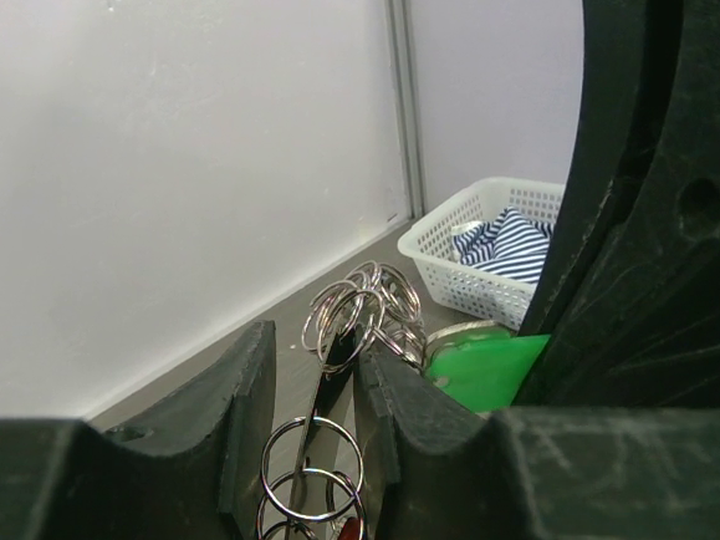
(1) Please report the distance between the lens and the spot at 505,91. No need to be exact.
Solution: 828mm.
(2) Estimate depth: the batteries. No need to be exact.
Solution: No batteries visible.
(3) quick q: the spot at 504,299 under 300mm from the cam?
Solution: No.
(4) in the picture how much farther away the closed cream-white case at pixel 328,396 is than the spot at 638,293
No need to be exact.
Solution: Not in the image.
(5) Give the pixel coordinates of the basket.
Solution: 465,294
